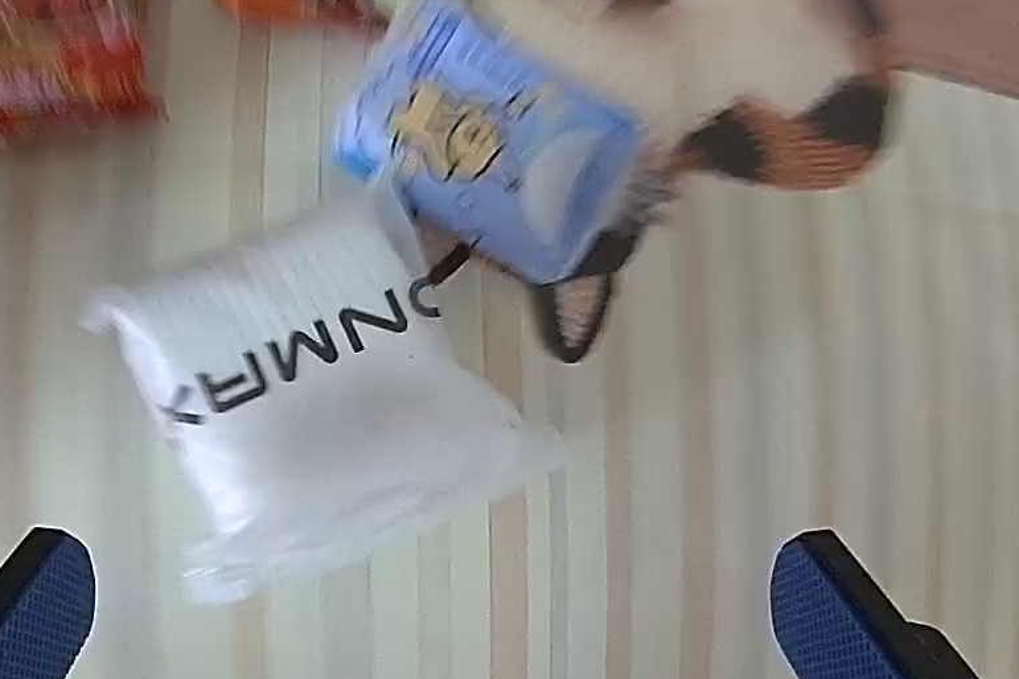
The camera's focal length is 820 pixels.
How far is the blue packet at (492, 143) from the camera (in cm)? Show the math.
Real size ≈ 9.9 cm
Endpoints: (367, 66), (611, 217)
Size in the image = √((611 - 367)² + (217 - 66)²) = 287 px
Depth = focal length × real size / size in the image = 820 × 9.9 / 287 = 28.3 cm
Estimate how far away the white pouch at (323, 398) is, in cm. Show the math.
Real size ≈ 9.9 cm
Endpoints: (257, 236), (381, 537)
Size in the image = √((381 - 257)² + (537 - 236)²) = 326 px
Depth = focal length × real size / size in the image = 820 × 9.9 / 326 = 24.9 cm
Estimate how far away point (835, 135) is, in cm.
34.4
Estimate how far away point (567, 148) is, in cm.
27.7
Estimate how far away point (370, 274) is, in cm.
23.7
